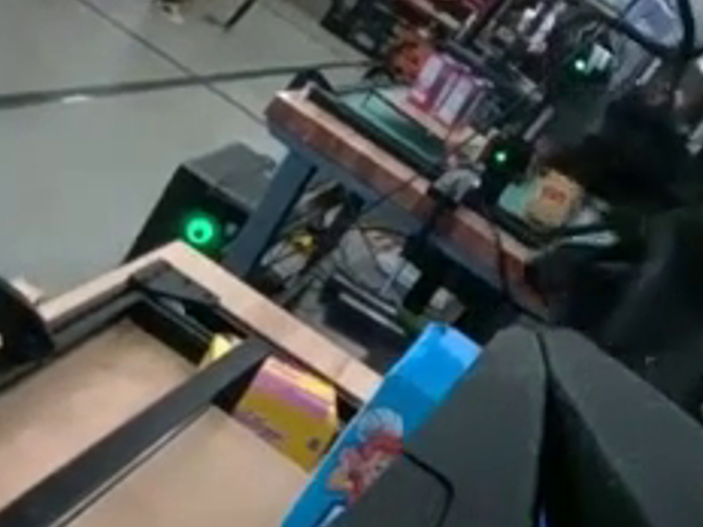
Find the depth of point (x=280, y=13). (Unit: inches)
216.7 inches
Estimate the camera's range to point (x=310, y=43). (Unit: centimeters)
536.2 centimeters
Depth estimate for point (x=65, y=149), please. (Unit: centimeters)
339.5 centimeters
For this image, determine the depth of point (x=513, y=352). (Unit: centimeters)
9.8 centimeters
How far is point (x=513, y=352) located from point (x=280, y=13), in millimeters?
5601 millimeters
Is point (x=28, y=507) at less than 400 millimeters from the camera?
yes
